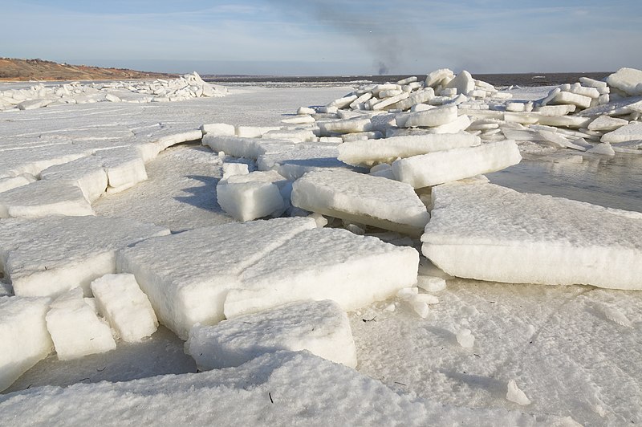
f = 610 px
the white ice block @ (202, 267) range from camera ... 345 cm
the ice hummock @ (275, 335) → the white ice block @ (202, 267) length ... 74 cm
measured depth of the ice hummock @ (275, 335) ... 293 cm
